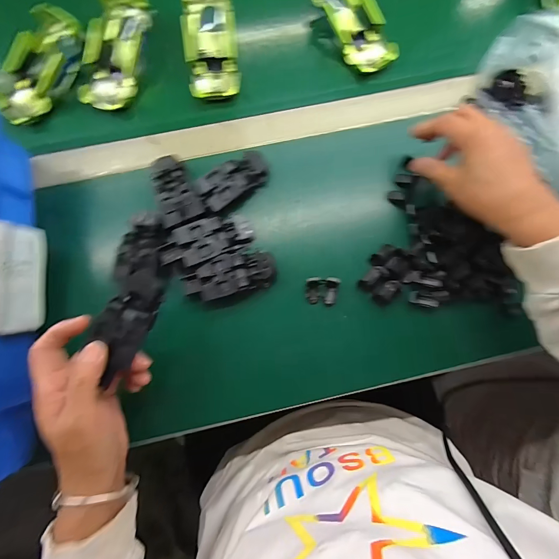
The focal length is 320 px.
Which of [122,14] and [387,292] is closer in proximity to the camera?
[387,292]

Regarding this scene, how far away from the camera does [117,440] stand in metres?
0.277

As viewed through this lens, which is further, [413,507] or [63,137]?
[63,137]

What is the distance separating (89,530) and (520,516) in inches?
12.25

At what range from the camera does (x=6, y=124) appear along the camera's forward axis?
0.380 m

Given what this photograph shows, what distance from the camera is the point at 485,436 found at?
749 millimetres

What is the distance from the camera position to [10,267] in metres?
0.309

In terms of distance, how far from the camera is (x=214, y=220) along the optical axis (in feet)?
1.148

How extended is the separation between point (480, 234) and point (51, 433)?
0.421 metres

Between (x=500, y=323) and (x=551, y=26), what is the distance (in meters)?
0.355

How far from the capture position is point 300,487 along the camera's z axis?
299mm

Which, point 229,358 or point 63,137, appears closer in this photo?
point 229,358

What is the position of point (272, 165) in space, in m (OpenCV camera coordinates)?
(-0.008, -0.140, 0.380)

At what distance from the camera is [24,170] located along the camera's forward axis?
360mm

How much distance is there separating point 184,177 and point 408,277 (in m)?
0.274

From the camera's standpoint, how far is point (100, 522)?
26.6 cm

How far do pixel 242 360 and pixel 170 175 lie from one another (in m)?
0.228

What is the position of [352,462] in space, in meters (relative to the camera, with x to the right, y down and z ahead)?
(0.070, 0.174, 0.306)

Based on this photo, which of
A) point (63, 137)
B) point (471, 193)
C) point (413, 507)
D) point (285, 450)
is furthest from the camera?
point (63, 137)

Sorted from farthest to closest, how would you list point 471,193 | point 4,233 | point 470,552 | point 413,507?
point 4,233 > point 471,193 > point 413,507 > point 470,552

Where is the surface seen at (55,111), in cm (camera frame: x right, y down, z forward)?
(-27.9, -21.2, 40.2)

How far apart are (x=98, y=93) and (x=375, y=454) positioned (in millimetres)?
509

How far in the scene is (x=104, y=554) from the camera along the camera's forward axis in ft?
0.891
